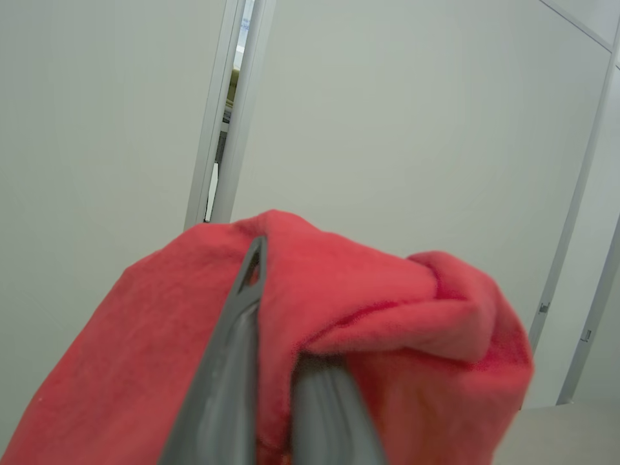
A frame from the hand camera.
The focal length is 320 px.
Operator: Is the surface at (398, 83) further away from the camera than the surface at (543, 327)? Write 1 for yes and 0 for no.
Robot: 0
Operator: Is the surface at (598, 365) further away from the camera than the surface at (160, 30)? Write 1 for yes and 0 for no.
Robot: 1
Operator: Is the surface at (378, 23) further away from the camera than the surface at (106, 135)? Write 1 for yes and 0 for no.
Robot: 1
